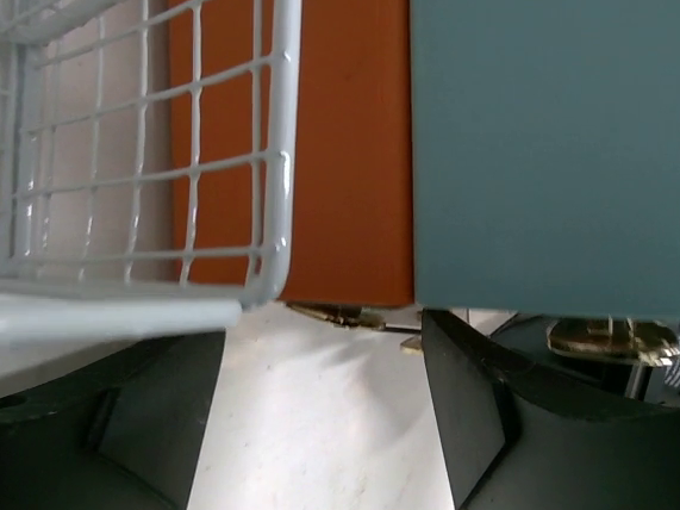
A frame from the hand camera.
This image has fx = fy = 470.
[request] distance from the point at (112, 197) to the point at (242, 364) in inches? A rough figure will do. Reply in plain English.
[reply] The distance is about 3 in.
[request] Given the point at (112, 197) and the point at (638, 272), return the one closer to the camera. Reply in plain English.
[reply] The nearer one is the point at (638, 272).
[request] how far away is the point at (550, 399) from the camera in this shot
Measure in inches. A rough figure will do. Reply in plain English.
[reply] Depth: 3 in.
[request] Tell me how much more distant the point at (242, 364) is than the point at (629, 210). Measure in inches. A rough figure will do. Reply in plain English.
[reply] 3 in behind.
[request] The point at (116, 237) is how far from the camera in inches? A rough figure will do. Reply in plain English.
[reply] Estimated at 5 in.
